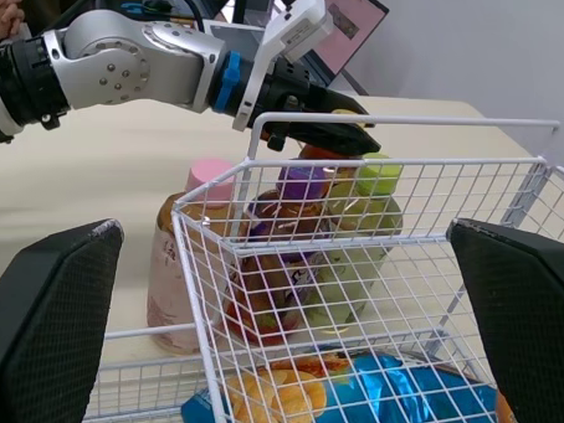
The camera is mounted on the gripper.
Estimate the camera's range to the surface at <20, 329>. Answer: 6.0 cm
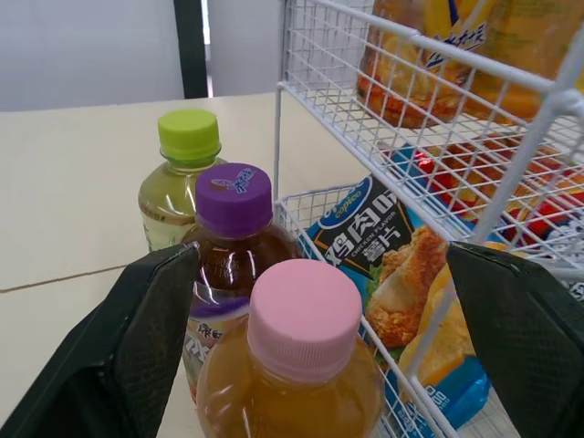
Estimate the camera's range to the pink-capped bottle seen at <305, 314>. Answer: 8.8 cm
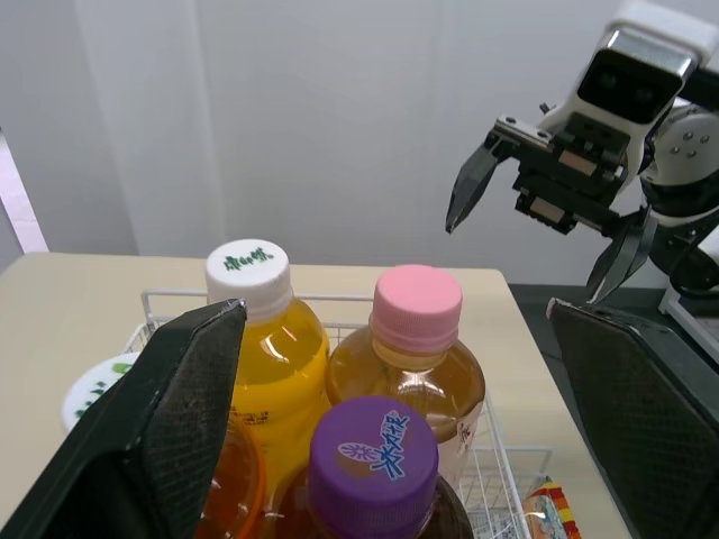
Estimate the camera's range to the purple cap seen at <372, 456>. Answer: 9.9 cm
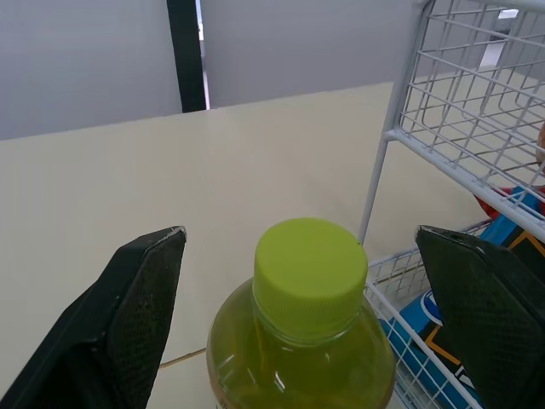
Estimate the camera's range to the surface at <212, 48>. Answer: 64.0 cm
